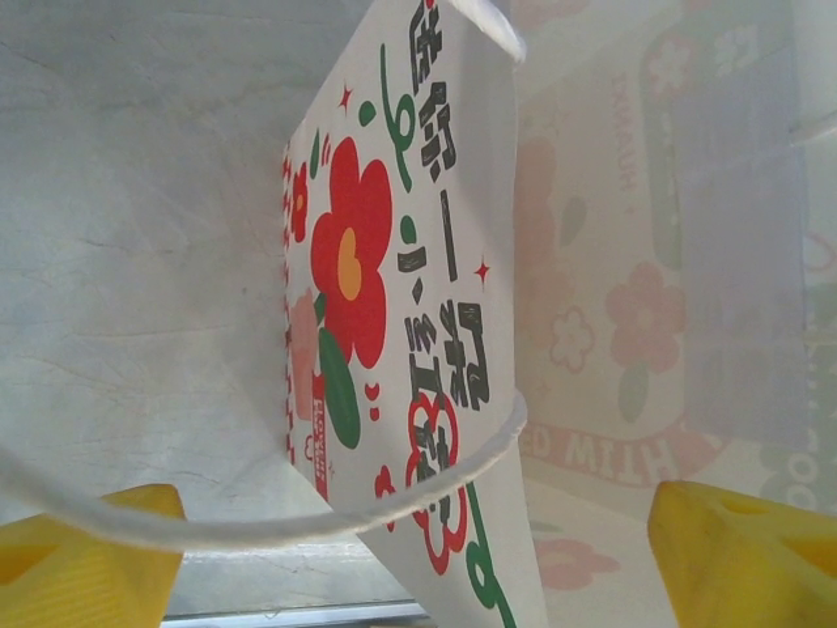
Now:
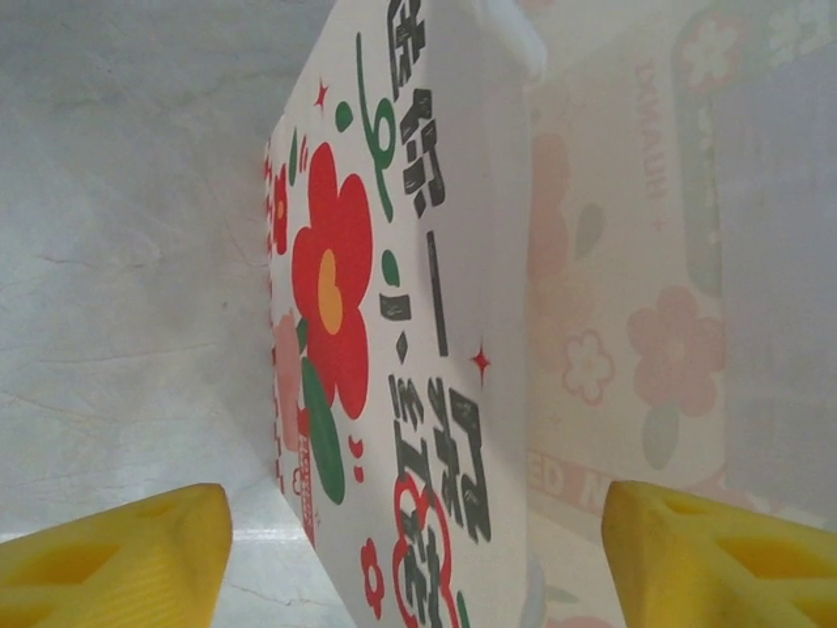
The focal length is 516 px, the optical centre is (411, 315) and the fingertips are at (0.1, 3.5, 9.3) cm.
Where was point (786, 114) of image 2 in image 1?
[728, 115]
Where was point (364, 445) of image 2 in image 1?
[380, 387]
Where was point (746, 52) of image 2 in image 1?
[697, 67]
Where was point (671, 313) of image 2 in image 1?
[641, 286]
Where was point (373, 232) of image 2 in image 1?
[393, 204]
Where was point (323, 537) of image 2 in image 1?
[337, 484]
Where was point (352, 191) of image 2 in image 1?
[373, 174]
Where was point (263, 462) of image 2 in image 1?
[274, 437]
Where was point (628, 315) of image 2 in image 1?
[606, 291]
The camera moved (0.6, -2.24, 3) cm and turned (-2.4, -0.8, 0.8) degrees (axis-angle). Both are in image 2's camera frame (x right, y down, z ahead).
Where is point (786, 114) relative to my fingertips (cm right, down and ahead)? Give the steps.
Same point in image 1: (728, 115)
Lens distortion: small
Without the rotation = (728, 115) rotated by (2.4, 0.8, -0.8) degrees = (741, 83)
Parallax in x = 741 - 786 = -45 px
Pixels from centre = 741 - 411 = 330 px
Depth = (focal length * move right - pixels from centre * move ahead) / parallax = (516 * 0.6 - 330 * 3) / (-45) = (309.6 - 990) / (-45) = -680.4 / (-45) = 15.1 cm
Right of the camera: about 11.2 cm
Down from the camera: about -6.0 cm
From the fingertips = (right, down, depth) - fingertips = (11.2, -6.0, 15.1) - (0.1, 3.5, 9.3) = (11.1, -9.5, 5.8) cm
If I closed now, would that point be between the fingertips? no
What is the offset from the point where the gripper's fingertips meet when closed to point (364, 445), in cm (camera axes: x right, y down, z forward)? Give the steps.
Same point in image 1: (380, 387)
Lens distortion: small
Without the rotation = (380, 387) rotated by (2.4, 0.8, -0.8) degrees = (388, 365)
Parallax in y = 365 - 445 = -80 px
Pixels from centre = 365 - 315 = 50 px
Depth = (focal length * move down - pixels from centre * move ahead) / parallax = (516 * (-2.24) - 50 * 3) / (-80) = (-1155.84 - 150) / (-80) = -1305.84 / (-80) = 16.3 cm
Right of the camera = (x - centre x) * depth / focal length = (364 - 411) * 16.3 / 516 = -1.5 cm
Down from the camera = (y - centre y) * depth / focal length = (445 - 315) * 16.3 / 516 = 4.1 cm
From the fingertips = (right, down, depth) - fingertips = (-1.5, 4.1, 16.3) - (0.1, 3.5, 9.3) = (-1.6, 0.6, 7.0) cm
If I closed now, would that point be between the fingertips? no
